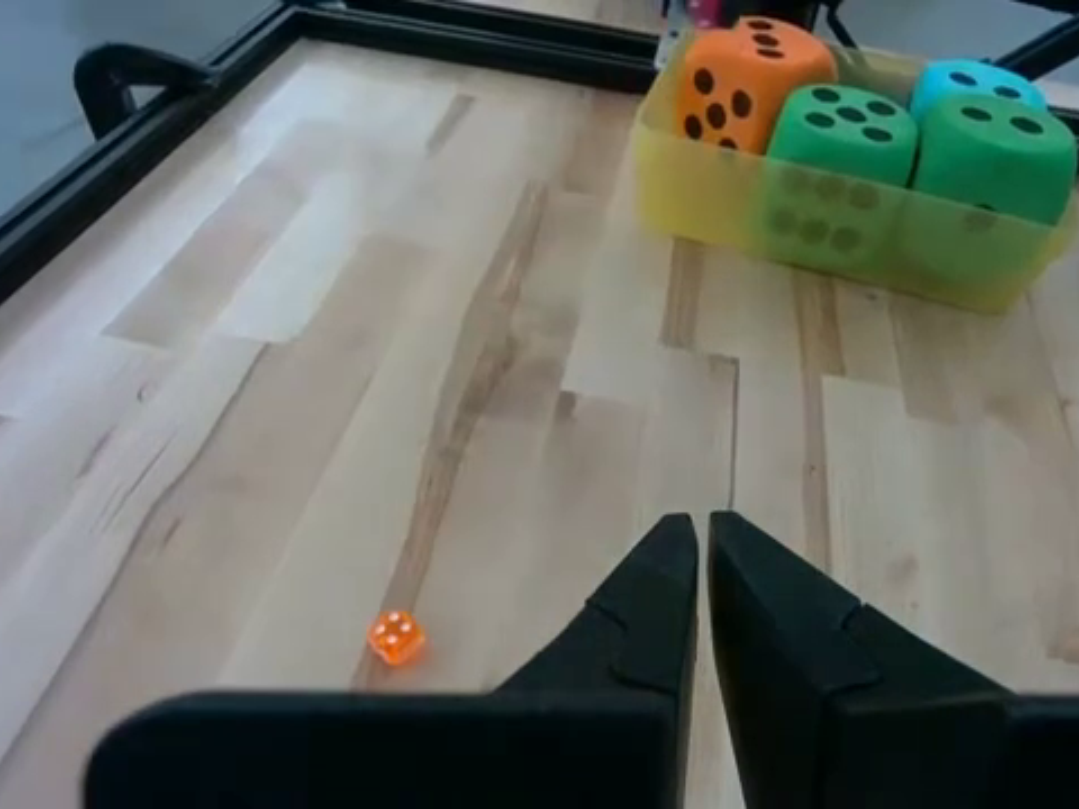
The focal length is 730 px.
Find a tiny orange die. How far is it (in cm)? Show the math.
Location: (394, 637)
Endpoints: (367, 639), (423, 639)
Size in pixels = 423 - 367 = 56 px
Real size ~ 1.9 cm
Distance = focal length * real size / size in pixels = 730 * 1.9 / 56 = 24.8 cm
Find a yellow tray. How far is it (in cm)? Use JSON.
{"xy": [900, 257], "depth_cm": 42.3}
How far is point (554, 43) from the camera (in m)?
0.58
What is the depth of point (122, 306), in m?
0.36
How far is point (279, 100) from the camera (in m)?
0.51
